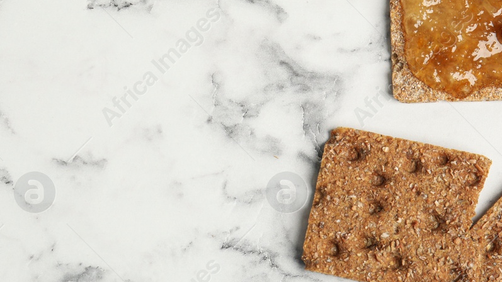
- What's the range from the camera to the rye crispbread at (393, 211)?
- The rye crispbread at (393, 211) sits about 28.2 cm away.
